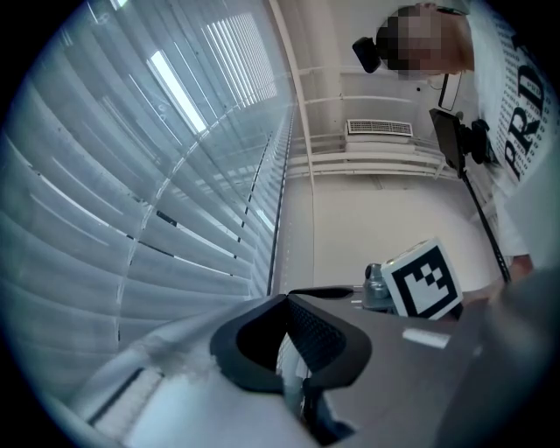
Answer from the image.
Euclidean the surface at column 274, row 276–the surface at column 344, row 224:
1.60m
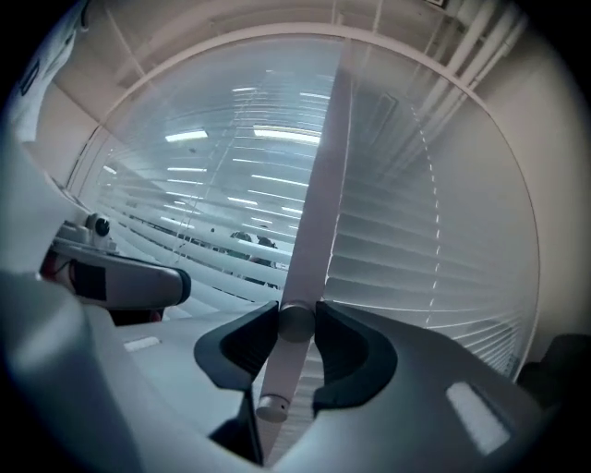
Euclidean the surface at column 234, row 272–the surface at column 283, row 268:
0.06m
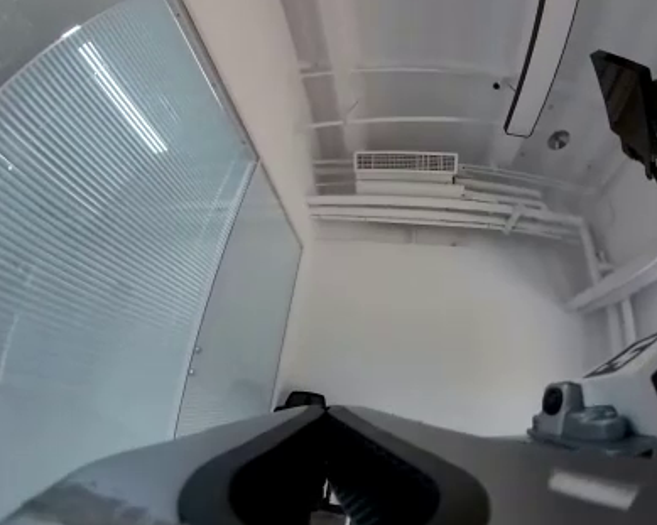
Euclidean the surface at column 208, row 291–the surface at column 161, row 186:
0.55m
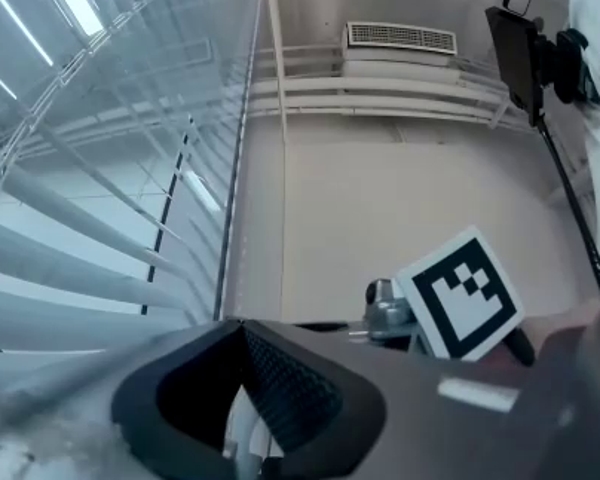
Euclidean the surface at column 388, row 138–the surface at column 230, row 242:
2.23m
